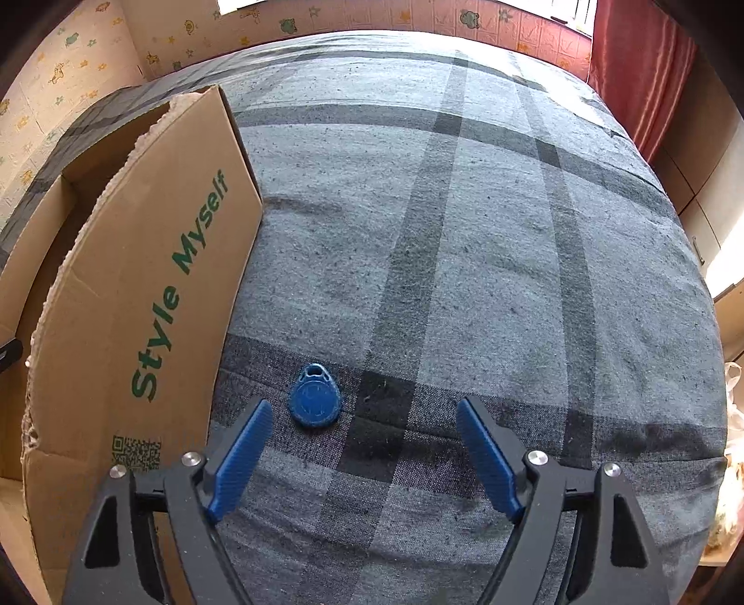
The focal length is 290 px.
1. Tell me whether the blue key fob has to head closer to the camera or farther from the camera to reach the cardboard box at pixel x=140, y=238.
Closer.
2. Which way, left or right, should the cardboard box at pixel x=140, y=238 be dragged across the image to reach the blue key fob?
Right.
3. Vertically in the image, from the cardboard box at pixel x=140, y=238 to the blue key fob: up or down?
Down.
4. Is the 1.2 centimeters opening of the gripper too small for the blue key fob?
Yep.
